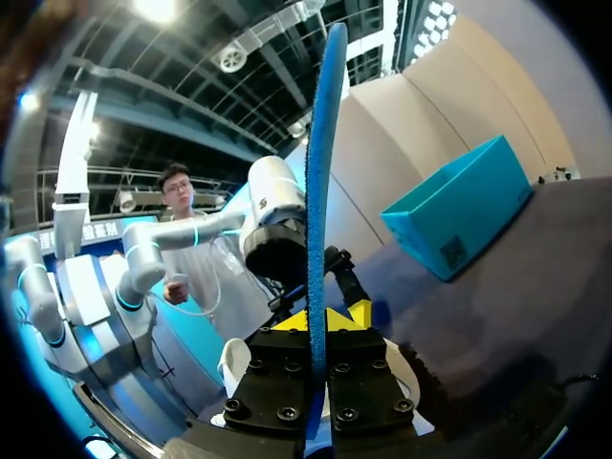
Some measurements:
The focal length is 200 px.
<question>So how far away from us is the spot at pixel 374,213 in this picture?</question>
<answer>1.84 m</answer>
<question>Camera distance of the spot at pixel 413,77?</question>
<answer>1.43 m</answer>
<question>Which is closer to the camera if you compare the spot at pixel 286,308 and the spot at pixel 277,99?</question>
<answer>the spot at pixel 286,308</answer>
<question>4 m — is the spot at pixel 238,183 closer than that to the camera? Return a boolean.</question>
<answer>false</answer>
<question>quick check: the spot at pixel 395,132 or the spot at pixel 192,332 closer to cam?</question>
<answer>the spot at pixel 395,132</answer>
<question>How much distance lies between the spot at pixel 395,132 and the spot at pixel 413,77, point to point?</question>
<answer>0.84 m</answer>
